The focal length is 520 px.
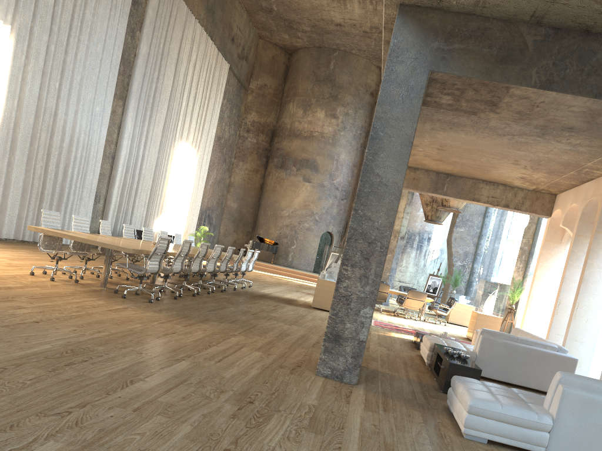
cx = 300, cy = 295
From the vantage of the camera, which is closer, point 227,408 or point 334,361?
point 227,408

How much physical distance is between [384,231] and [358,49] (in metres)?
23.2

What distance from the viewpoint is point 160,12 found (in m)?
16.1

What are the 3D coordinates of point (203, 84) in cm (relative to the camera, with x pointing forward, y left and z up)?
(2061, 391, 843)

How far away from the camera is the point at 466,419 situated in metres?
4.30

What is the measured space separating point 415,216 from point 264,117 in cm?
963

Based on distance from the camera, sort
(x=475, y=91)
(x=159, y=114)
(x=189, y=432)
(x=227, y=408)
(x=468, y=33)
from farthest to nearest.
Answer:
1. (x=159, y=114)
2. (x=475, y=91)
3. (x=468, y=33)
4. (x=227, y=408)
5. (x=189, y=432)

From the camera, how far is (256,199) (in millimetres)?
28377

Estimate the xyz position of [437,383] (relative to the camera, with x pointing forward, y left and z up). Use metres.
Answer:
(6.43, -1.70, -1.10)

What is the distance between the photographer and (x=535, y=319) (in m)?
12.5

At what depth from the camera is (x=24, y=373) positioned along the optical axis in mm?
3574

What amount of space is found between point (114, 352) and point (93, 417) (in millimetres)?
1618

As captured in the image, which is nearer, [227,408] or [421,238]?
[227,408]

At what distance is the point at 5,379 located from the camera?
3388 millimetres

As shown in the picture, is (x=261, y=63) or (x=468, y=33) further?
(x=261, y=63)

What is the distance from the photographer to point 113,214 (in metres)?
16.2

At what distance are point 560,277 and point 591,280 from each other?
16.0 metres

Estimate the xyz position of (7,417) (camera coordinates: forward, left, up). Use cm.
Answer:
(282, 160, -67)

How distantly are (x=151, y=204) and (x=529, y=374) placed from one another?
1473 centimetres

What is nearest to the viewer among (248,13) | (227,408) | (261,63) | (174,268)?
(227,408)

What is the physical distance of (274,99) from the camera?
27784 millimetres

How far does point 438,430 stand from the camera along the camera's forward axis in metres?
4.39

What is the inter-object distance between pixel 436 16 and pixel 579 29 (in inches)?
52.5
